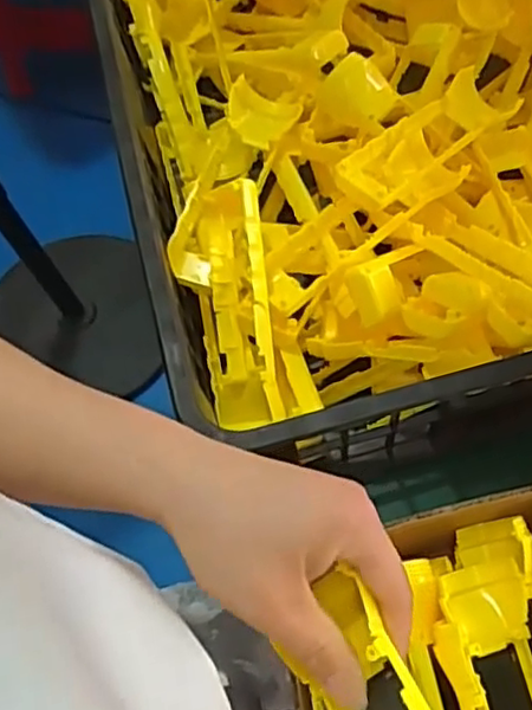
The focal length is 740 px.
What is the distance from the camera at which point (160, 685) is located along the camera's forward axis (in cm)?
25.9

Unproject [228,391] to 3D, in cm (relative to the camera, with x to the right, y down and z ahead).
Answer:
(-2.2, 2.3, 48.3)

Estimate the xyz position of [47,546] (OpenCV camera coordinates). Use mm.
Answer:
(-68, 61, 251)

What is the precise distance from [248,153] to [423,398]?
0.264 metres

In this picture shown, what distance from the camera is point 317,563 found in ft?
0.965

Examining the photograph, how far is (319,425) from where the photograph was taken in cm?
40.6

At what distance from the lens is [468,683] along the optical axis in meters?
0.393

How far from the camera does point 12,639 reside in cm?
22.1

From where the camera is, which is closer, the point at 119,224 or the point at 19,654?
the point at 19,654

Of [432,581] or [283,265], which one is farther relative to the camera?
[283,265]

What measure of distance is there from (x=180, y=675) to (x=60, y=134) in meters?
1.506

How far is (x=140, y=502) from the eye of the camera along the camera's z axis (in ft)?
1.017

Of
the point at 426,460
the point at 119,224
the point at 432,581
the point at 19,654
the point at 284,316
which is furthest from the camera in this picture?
the point at 119,224

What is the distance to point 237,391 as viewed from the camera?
1.583ft

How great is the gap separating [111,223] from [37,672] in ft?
5.211

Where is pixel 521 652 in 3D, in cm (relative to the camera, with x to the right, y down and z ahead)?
(14.6, 16.9, 41.0)

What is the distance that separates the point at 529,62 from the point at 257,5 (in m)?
0.247

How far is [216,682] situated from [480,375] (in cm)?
21.8

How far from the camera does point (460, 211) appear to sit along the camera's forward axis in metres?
0.511

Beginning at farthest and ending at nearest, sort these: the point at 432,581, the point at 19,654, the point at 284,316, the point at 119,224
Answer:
1. the point at 119,224
2. the point at 284,316
3. the point at 432,581
4. the point at 19,654

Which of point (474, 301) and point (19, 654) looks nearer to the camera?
point (19, 654)

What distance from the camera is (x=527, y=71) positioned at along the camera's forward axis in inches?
23.08

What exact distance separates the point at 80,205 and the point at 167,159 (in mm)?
1134
